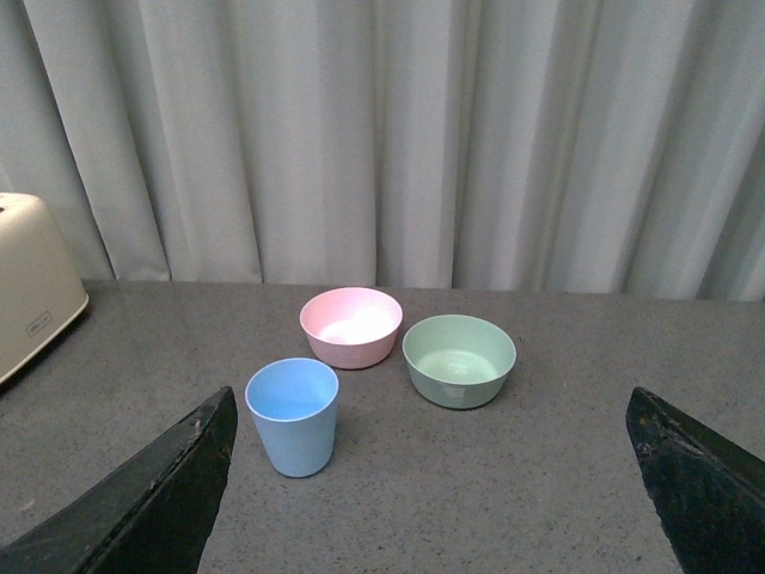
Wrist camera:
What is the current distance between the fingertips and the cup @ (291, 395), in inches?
About 14.3 inches from the cup @ (291, 395).
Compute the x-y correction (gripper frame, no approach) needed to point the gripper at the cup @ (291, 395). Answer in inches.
Move the gripper 3.7 inches left and 9.2 inches down.
